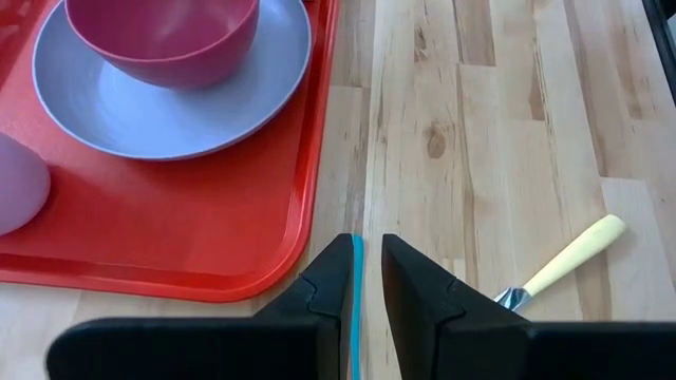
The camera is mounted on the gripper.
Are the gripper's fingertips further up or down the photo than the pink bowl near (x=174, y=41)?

down

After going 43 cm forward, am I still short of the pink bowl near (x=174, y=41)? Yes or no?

no

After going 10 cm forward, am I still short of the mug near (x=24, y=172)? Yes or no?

yes

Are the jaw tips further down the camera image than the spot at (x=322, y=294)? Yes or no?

no

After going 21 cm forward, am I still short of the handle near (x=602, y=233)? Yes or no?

no

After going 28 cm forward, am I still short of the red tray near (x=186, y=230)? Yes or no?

no

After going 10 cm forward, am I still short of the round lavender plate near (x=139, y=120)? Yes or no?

yes

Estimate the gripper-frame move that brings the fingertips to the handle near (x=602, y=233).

21.0 cm to the right, 7.4 cm down and 16.1 cm forward

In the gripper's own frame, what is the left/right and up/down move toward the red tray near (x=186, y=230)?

14.1 cm to the left and 7.3 cm down

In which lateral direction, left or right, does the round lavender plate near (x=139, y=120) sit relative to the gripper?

left

